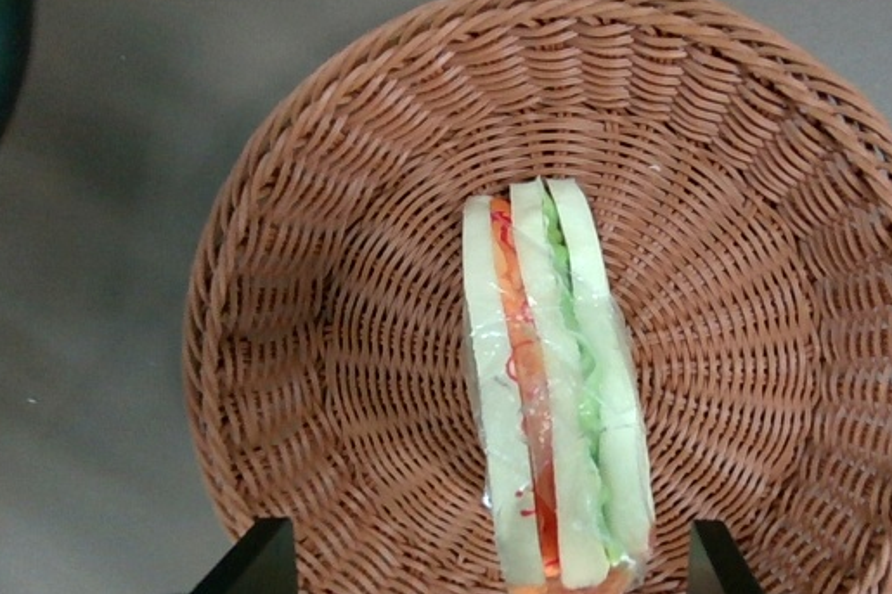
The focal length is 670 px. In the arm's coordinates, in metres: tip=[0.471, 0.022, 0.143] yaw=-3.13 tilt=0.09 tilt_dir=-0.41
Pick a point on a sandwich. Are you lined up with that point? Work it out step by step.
Sandwich: at (555, 393)
Spot straight below the gripper: (511, 486)
Offset right in the image ≈ 0.012 m
Offset up in the image ≈ 0.023 m
Image right, in the arm's axes = (cos(yaw), sin(yaw)) = (cos(-3.13), sin(-3.13)) = (-1.000, -0.012)
Image up, in the arm's axes = (-sin(yaw), cos(yaw)) = (0.012, -1.000)
Move = offset right × image right + offset up × image up = 0.012 × (-1.000, -0.012) + 0.023 × (0.012, -1.000) = (-0.012, -0.023) m
Target = tip + move = (0.471, 0.022) + (-0.012, -0.023) = (0.459, -0.001) m
Length of the move = √((-0.012)² + (-0.023)²) = 0.026 m
Lined up (within 0.02 m)? 0.026 ≥ 0.02, so no
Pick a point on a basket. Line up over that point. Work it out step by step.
Basket: at (785, 342)
Spot straight below the gripper: (511, 486)
Offset right in the image ≈ 0.102 m
Offset up in the image ≈ 0.025 m
Image right, in the arm's axes = (cos(yaw), sin(yaw)) = (cos(-3.13), sin(-3.13)) = (-1.000, -0.012)
Image up, in the arm's axes = (-sin(yaw), cos(yaw)) = (0.012, -1.000)
Move = offset right × image right + offset up × image up = 0.102 × (-1.000, -0.012) + 0.025 × (0.012, -1.000) = (-0.102, -0.026) m
Target = tip + move = (0.471, 0.022) + (-0.102, -0.026) = (0.369, -0.004) m
Length of the move = √((-0.102)² + (-0.026)²) = 0.105 m
Already lined up (within 0.02 m)? 0.105 ≥ 0.02, so no
